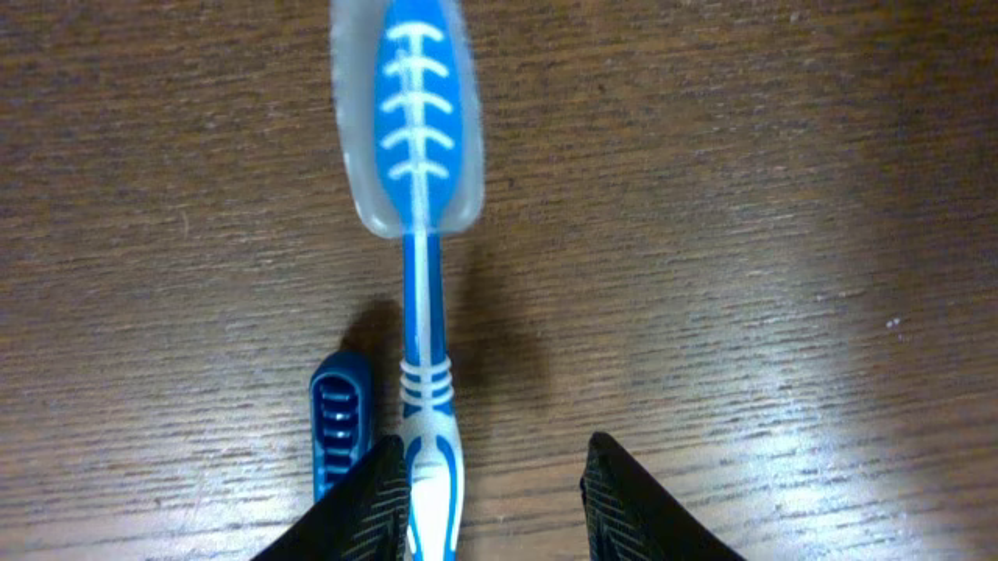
Prompt: fingertips to the toothbrush at column 417, row 281, forward component along the tool axis only?
Response: 0.4 inches

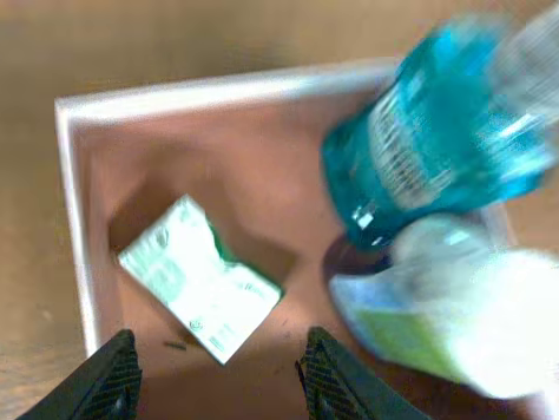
Prompt: fingertips to the small white-and-green packet, forward component along the tool axis only?
Response: 4.3 inches

